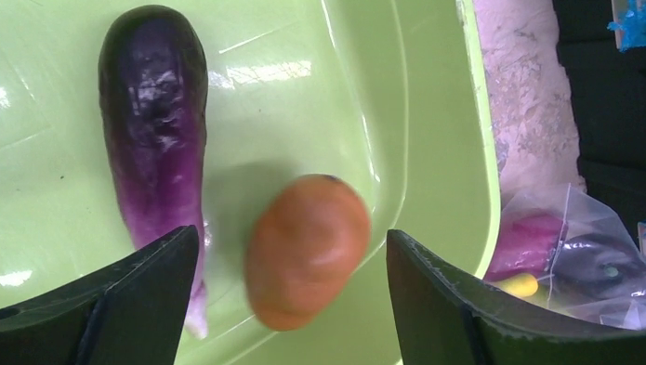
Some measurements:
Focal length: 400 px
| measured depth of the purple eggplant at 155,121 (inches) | 6.2 |
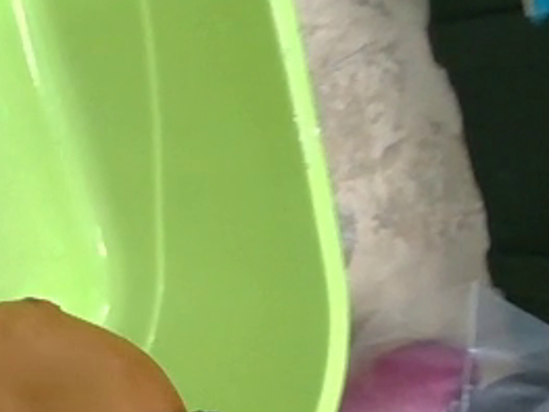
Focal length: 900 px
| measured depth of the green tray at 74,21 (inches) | 10.6 |
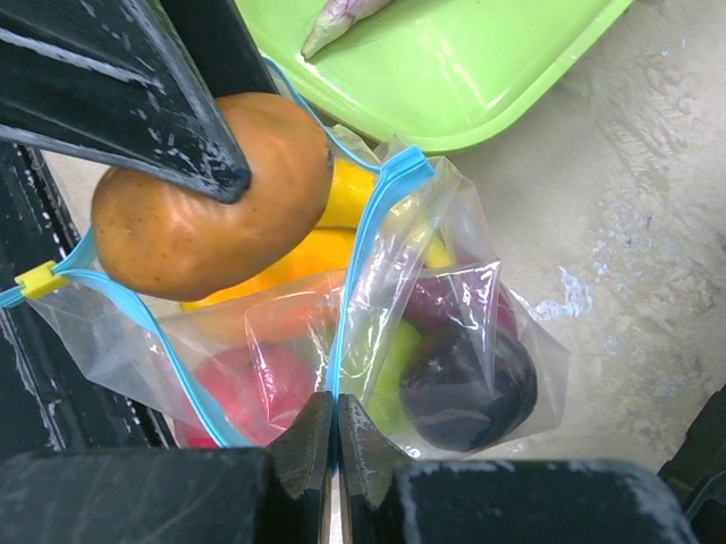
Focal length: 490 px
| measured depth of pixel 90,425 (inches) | 13.4 |
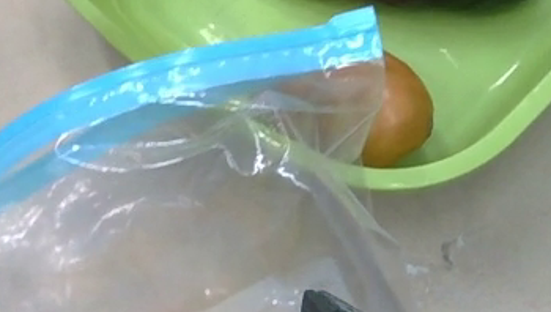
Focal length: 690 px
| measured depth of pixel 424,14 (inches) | 14.8 |
